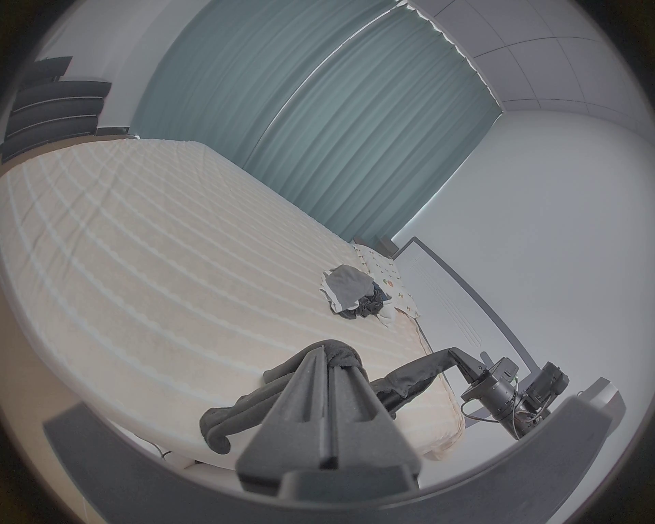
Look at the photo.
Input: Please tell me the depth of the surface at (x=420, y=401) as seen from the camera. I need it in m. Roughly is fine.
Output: 0.52 m
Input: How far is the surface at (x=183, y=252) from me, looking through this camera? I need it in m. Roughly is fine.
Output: 0.37 m
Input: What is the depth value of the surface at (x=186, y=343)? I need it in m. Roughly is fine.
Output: 0.25 m
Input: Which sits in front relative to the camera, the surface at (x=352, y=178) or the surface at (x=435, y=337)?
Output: the surface at (x=435, y=337)
